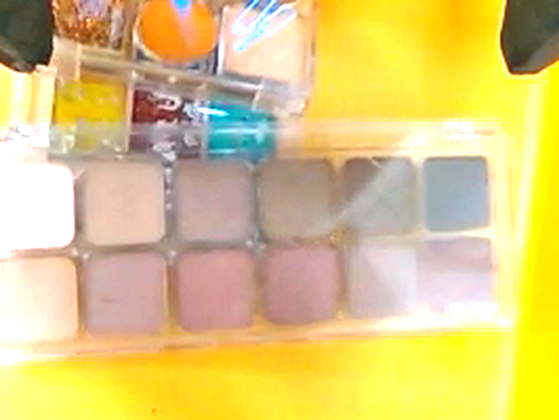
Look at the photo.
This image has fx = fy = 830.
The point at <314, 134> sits 19.6 cm from the camera.
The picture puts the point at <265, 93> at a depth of 19.3 cm.
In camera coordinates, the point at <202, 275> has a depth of 18.9 cm.
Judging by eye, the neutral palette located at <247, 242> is 19.3 cm from the camera.
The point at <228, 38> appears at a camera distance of 19.1 cm.
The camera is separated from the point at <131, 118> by 18.6 cm.
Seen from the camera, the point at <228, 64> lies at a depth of 19.1 cm.
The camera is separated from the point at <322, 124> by 19.8 cm.
